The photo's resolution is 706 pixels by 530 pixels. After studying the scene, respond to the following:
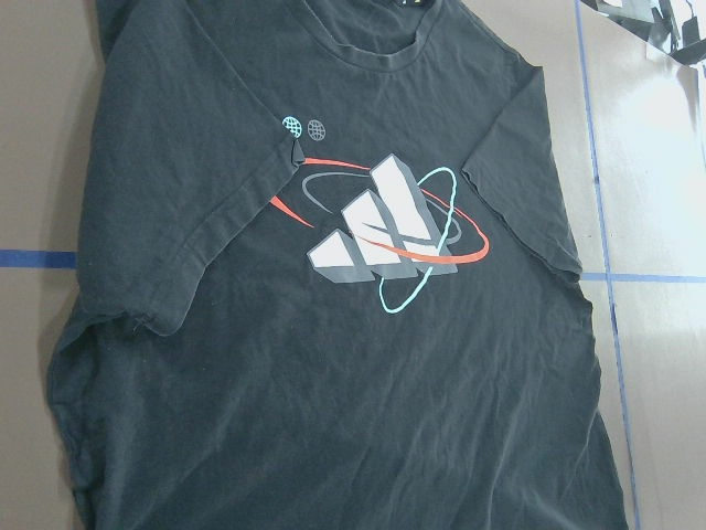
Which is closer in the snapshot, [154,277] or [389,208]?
[154,277]

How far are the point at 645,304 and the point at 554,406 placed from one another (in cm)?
27.3

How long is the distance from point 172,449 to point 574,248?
19.26 inches

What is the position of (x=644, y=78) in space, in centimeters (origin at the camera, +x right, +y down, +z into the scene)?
(47.6, -30.9, 83.6)

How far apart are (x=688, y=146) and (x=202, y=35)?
88.7 centimetres

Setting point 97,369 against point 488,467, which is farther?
point 488,467

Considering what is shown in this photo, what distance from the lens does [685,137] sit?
90.3 cm

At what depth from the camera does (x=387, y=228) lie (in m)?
0.457

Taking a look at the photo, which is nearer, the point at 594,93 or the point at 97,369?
the point at 97,369

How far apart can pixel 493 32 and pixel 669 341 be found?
0.509 m

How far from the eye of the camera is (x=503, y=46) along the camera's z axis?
23.76 inches

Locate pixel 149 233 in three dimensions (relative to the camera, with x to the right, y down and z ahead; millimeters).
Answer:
(-125, -21, 314)

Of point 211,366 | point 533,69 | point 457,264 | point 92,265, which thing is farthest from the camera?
point 533,69

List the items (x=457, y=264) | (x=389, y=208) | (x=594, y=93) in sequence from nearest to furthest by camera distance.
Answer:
(x=389, y=208) < (x=457, y=264) < (x=594, y=93)

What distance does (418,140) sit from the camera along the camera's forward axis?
1.628 ft

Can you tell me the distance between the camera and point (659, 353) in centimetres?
72.7

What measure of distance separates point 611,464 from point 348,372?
0.394 meters

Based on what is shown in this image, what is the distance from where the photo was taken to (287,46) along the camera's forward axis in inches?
16.44

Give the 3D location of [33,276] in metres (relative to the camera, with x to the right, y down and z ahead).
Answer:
(-0.183, 0.005, 0.292)

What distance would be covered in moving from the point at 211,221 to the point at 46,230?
98 millimetres

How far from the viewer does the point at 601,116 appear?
0.730m

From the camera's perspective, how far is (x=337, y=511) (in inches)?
15.06

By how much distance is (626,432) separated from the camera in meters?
0.646
